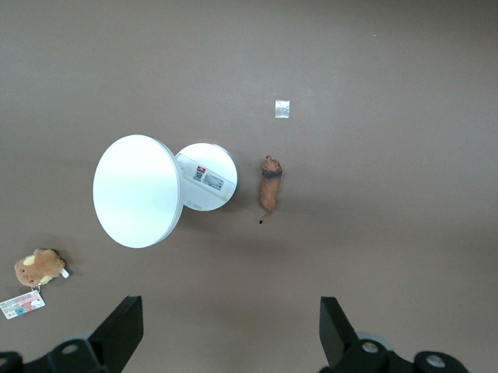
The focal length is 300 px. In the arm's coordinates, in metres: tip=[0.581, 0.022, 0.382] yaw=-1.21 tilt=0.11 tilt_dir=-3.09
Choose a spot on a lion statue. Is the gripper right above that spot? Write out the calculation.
Lion statue: pixel (269, 186)
Spot straight below the gripper: (253, 182)
Gap right in the picture ≈ 0.028 m
Gap up in the picture ≈ 0.003 m
Picture right, in the arm's axes = (cos(yaw), sin(yaw)) = (cos(-1.21), sin(-1.21)) = (0.353, -0.936)
Picture up, in the arm's axes = (-sin(yaw), cos(yaw)) = (0.936, 0.353)
Move = gap right * picture right + gap up * picture up = 0.028 * (0.353, -0.936) + 0.003 * (0.936, 0.353) = (0.013, -0.025) m
Goal = tip + move = (0.581, 0.022) + (0.013, -0.025) = (0.594, -0.003) m
Distance to move = sqrt(0.013^2 + (-0.025)^2) = 0.028 m
Lined up (within 0.02 m)? 0.028 >= 0.02, so no
